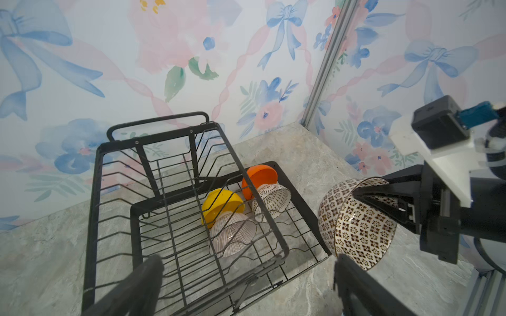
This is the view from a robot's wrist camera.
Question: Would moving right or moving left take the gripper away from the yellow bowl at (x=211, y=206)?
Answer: right

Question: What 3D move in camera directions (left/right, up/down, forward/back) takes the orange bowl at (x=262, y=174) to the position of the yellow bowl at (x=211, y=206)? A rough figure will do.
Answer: left: 5 inches; down: 2 inches; back: 4 inches

